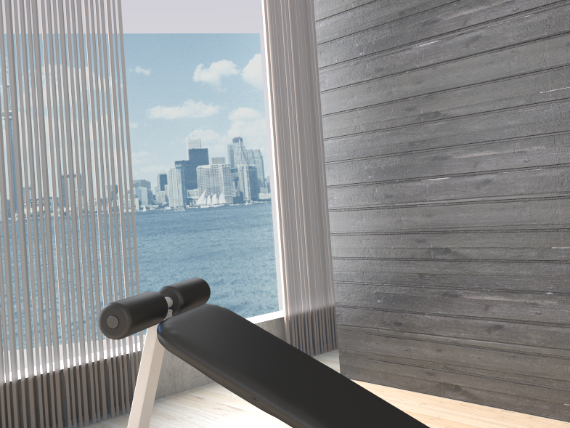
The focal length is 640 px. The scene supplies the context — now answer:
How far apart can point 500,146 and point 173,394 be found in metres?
2.04

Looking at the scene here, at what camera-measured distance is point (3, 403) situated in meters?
2.75

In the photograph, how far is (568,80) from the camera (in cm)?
242

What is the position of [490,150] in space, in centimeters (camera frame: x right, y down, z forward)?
(87, -27, 269)

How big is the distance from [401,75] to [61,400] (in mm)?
2136

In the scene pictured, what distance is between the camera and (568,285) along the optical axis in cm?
248

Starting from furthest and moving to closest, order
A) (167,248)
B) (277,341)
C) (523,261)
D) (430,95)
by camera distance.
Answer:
(167,248)
(430,95)
(523,261)
(277,341)

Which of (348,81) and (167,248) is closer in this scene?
(348,81)

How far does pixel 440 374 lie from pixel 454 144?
105cm

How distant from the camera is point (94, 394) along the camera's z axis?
3.01 m

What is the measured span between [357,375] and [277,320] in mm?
699

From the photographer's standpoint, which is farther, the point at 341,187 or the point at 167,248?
the point at 167,248

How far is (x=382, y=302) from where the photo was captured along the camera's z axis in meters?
3.19

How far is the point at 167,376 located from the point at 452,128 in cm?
188

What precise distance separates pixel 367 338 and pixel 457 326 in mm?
549

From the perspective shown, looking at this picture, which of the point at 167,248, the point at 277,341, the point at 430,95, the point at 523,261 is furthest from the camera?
the point at 167,248

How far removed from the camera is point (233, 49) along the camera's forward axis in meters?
32.7

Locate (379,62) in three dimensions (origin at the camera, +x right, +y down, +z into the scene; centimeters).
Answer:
(46, -74, 310)

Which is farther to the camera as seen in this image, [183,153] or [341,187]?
[183,153]

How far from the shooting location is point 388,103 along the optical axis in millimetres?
3080

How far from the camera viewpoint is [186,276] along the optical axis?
32.2 m

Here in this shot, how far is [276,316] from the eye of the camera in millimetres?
3930

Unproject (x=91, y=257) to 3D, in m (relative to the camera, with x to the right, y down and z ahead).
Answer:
(-9.20, 2.06, 31.27)
